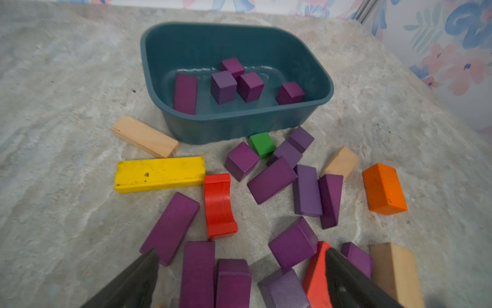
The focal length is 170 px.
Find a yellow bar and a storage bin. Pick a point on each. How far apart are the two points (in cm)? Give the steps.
Yellow bar: pixel (160, 174), depth: about 18.5 cm
Storage bin: pixel (239, 125), depth: about 20.4 cm
Gap across the image: about 9.9 cm
Depth gap = 20.4 - 18.5 = 1.9 cm
Total distance = sqrt(gap across the image^2 + depth gap^2) = sqrt(9.9^2 + 1.9^2) = 10.1 cm
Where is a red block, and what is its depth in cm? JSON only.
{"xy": [315, 277], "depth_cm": 17.1}
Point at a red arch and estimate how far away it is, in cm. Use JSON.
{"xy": [219, 205], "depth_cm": 18.7}
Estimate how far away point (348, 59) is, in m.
0.43
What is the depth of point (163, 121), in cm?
23.3
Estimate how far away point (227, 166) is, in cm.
21.4
